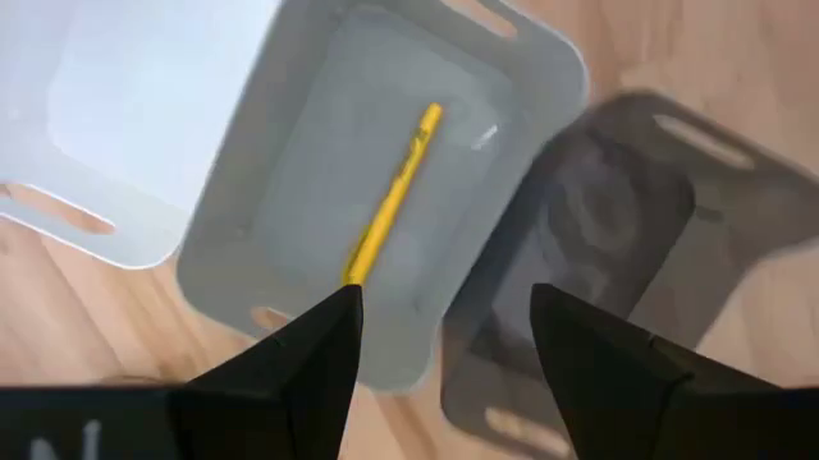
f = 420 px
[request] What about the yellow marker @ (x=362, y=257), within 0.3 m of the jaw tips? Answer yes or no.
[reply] Yes.
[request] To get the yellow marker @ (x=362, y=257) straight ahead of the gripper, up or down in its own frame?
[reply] Down.
